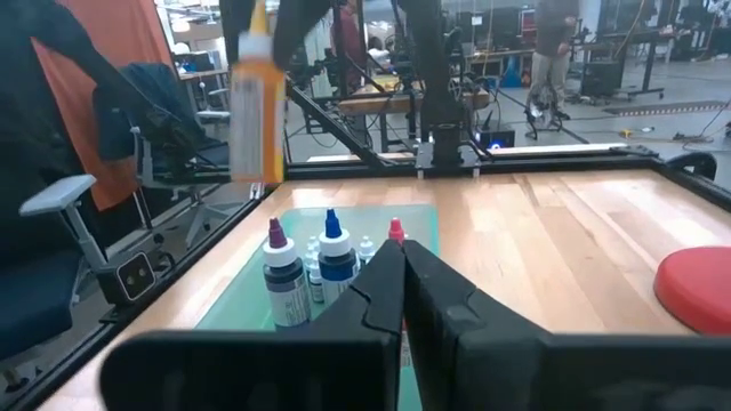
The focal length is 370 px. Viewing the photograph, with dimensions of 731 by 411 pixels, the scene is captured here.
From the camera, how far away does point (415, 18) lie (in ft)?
1.84

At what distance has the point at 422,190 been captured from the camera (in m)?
0.69

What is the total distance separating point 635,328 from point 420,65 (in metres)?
0.47

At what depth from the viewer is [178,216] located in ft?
9.76

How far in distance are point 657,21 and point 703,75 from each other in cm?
91.5

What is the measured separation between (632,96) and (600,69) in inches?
23.01

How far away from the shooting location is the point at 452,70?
0.65 metres

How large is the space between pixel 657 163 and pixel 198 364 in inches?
32.85

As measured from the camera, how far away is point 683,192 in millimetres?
573

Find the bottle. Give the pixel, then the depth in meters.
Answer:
(254,109), 0.235 meters

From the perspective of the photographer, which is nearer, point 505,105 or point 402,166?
point 402,166

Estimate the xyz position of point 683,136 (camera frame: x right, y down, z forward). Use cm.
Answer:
(345.0, -74.0, 397.0)

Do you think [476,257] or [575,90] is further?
[575,90]

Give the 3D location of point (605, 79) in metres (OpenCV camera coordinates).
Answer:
(3.007, -1.563, 4.576)

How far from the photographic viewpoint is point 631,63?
177.32 inches

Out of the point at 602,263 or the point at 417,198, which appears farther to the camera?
the point at 417,198

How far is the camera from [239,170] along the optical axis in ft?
0.80

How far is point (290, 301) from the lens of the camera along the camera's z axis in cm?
32.0
